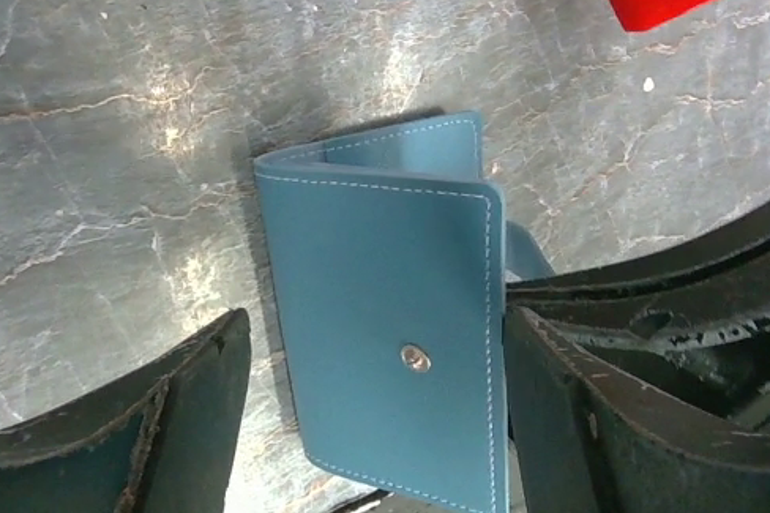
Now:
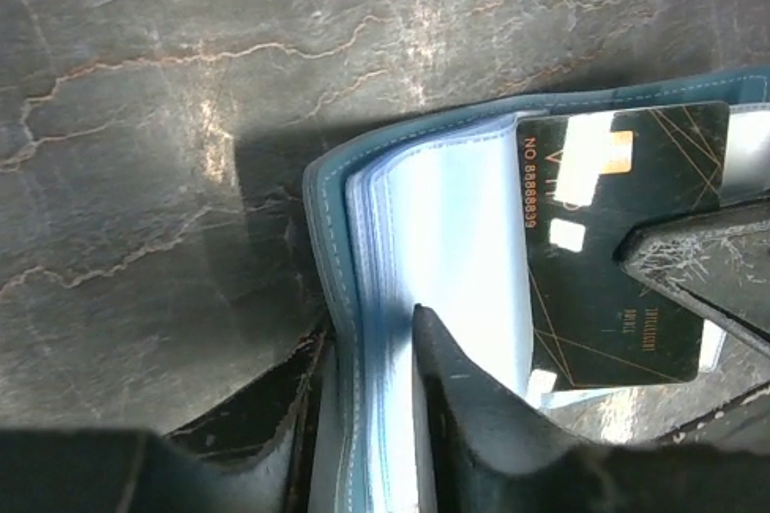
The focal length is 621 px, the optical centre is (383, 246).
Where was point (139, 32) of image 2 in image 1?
[9, 94]
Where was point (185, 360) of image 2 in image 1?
[75, 350]
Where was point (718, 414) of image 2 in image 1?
hidden
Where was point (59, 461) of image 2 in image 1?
on the gripper
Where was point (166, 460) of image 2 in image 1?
on the gripper
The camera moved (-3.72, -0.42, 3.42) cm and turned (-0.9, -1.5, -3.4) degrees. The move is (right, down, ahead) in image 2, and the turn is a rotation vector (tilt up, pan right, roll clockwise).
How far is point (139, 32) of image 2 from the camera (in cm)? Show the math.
In image 1: (9, 94)
Lens distortion: small
Corrected for the turn = (9, 94) rotated by (0.9, 1.5, 3.4) degrees = (39, 65)
Parallax in x = 39 - 139 = -100 px
Pixels from centre = 39 - 383 = -344 px
Depth = (focal length · move right - pixels from centre · move ahead) / parallax = (621 · (-3.72) - (-344) · 3.42) / (-100) = (-2310.12 - (-1176.48)) / (-100) = -1133.64 / (-100) = 11.3 cm
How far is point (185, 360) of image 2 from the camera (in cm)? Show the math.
In image 1: (75, 350)
Lens distortion: small
Corrected for the turn = (75, 350) rotated by (0.9, 1.5, 3.4) degrees = (90, 321)
Parallax in x = 90 - 185 = -95 px
Pixels from centre = 90 - 383 = -293 px
Depth = (focal length · move right - pixels from centre · move ahead) / parallax = (621 · (-3.72) - (-293) · 3.42) / (-95) = (-2310.12 - (-1002.06)) / (-95) = -1308.06 / (-95) = 13.8 cm
